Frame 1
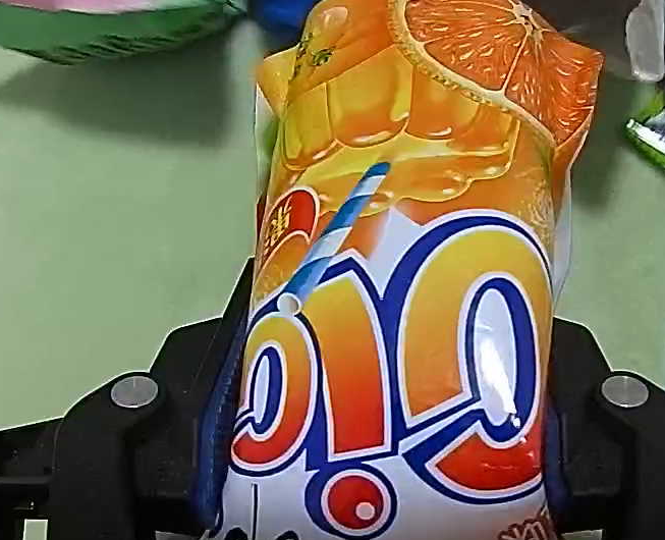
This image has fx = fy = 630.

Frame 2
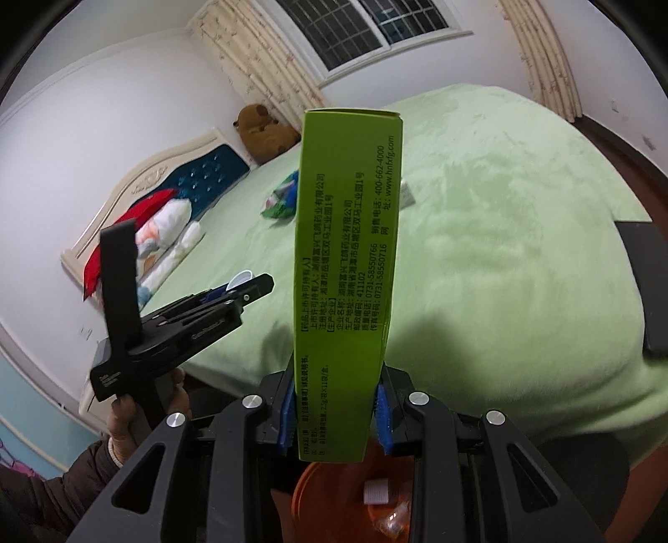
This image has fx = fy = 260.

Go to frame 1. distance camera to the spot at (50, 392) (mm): 147
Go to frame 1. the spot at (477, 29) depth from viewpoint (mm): 101
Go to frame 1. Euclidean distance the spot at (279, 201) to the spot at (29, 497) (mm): 60
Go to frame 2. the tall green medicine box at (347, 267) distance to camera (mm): 80
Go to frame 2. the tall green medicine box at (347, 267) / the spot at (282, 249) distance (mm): 353
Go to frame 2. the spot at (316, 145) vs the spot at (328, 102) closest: spot at (316, 145)
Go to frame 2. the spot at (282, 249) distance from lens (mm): 416
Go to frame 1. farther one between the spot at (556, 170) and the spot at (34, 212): spot at (34, 212)
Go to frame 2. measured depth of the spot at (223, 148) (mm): 1865
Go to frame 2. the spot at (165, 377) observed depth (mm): 155
